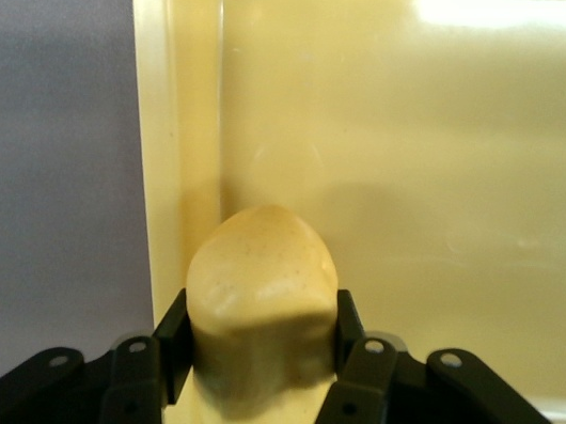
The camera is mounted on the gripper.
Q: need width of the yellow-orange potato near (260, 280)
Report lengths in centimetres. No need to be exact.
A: 5 cm
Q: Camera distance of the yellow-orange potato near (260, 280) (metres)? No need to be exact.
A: 0.13 m
